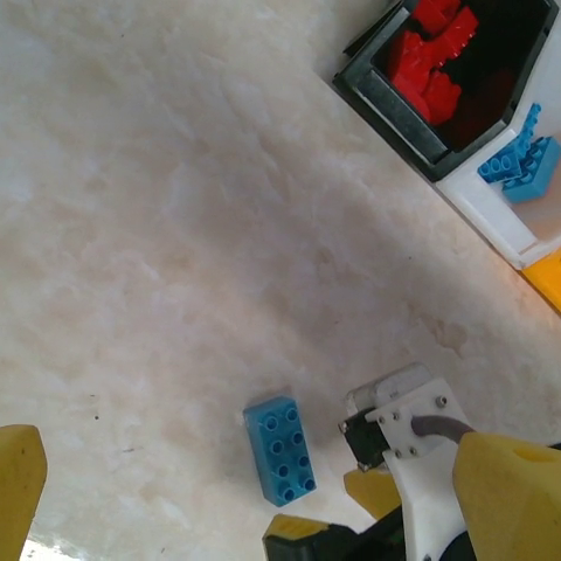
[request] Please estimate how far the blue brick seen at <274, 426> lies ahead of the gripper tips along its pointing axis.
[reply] Close to 16 cm.
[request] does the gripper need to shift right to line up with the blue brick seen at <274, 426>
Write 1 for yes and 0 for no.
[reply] 1
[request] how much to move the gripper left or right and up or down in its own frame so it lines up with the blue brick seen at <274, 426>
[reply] You'd move 2 cm right and 14 cm down.
